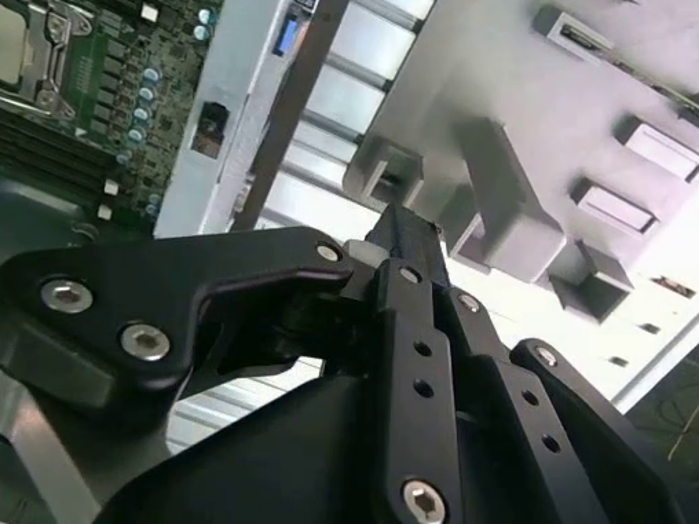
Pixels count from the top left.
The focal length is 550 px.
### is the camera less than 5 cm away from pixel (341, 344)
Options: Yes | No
No

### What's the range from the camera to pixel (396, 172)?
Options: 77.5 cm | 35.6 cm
35.6 cm

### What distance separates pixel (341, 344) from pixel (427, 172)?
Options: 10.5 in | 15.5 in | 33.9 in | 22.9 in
10.5 in

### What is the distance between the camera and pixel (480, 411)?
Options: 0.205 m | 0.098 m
0.098 m

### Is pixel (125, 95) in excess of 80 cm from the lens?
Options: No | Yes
No

